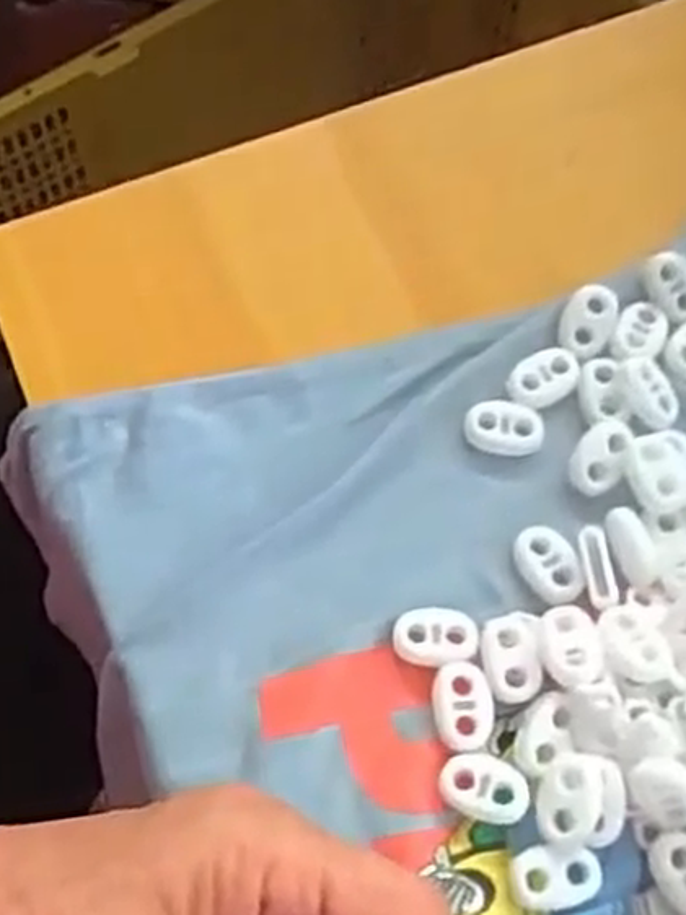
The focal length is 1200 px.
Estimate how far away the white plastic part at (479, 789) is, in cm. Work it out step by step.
Edges: (439, 789), (530, 789)
Actual size ≈ 2.3 cm
Size in the image = 530 − 439 = 91 px
Depth = focal length × actual size ÷ size in the image = 1200 × 2.3 ÷ 91 = 30.3 cm
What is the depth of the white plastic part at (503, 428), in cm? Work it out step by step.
Edges: (463, 428), (544, 428)
Actual size ≈ 2.3 cm
Size in the image = 544 − 463 = 81 px
Depth = focal length × actual size ÷ size in the image = 1200 × 2.3 ÷ 81 = 34.1 cm
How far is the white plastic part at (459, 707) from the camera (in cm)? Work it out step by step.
Edges: (463, 661), (463, 752)
Actual size ≈ 2.4 cm
Size in the image = 752 − 661 = 91 px
Depth = focal length × actual size ÷ size in the image = 1200 × 2.4 ÷ 91 = 31.6 cm
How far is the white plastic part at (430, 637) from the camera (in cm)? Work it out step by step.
Edges: (391, 637), (479, 637)
Actual size ≈ 2.3 cm
Size in the image = 479 − 391 = 88 px
Depth = focal length × actual size ÷ size in the image = 1200 × 2.3 ÷ 88 = 31.4 cm
